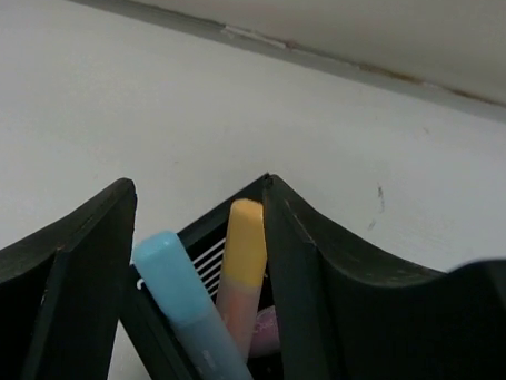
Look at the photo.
**Question:** How wide should I open the fingers to get around the orange-capped highlighter in m?
**Answer:** approx. 0.021 metres

**Question:** The length of the orange-capped highlighter is what in m?
**Answer:** approx. 0.070 metres

